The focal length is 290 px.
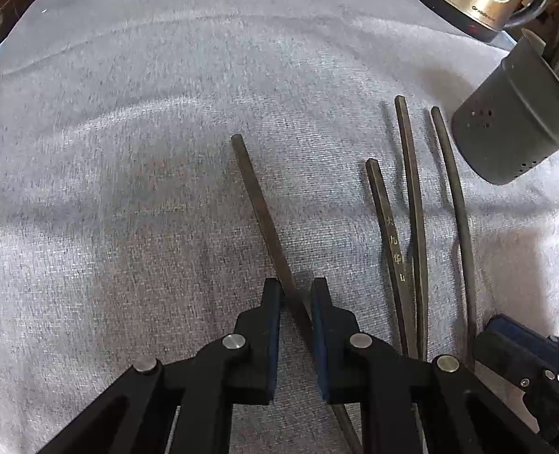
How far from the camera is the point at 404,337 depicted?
128mm

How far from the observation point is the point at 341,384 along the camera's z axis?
0.068 metres

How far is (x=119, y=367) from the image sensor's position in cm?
10.8

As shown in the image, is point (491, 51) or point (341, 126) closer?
point (341, 126)

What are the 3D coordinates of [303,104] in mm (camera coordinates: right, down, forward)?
(15, -78, 169)

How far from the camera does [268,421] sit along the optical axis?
0.364 ft

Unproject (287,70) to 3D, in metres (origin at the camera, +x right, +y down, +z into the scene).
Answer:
(0.005, -0.108, 0.178)

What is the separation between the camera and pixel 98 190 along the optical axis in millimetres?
134

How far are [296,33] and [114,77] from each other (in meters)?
0.147

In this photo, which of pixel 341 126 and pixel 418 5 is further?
pixel 418 5

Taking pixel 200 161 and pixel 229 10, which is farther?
pixel 229 10

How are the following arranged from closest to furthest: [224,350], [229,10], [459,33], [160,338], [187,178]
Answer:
[224,350]
[160,338]
[187,178]
[229,10]
[459,33]

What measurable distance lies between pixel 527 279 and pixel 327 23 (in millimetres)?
274

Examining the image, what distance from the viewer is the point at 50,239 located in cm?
11.9

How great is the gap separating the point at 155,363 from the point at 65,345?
8.4 cm

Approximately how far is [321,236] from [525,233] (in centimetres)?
17.6

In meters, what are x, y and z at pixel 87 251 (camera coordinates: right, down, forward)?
(-0.098, 0.014, 0.122)

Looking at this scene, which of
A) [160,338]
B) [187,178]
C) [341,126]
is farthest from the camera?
[341,126]

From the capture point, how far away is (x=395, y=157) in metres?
0.166

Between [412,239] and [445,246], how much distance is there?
0.084 feet

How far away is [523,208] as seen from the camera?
0.173 metres

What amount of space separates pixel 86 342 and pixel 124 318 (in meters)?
0.026

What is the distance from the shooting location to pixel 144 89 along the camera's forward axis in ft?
0.520
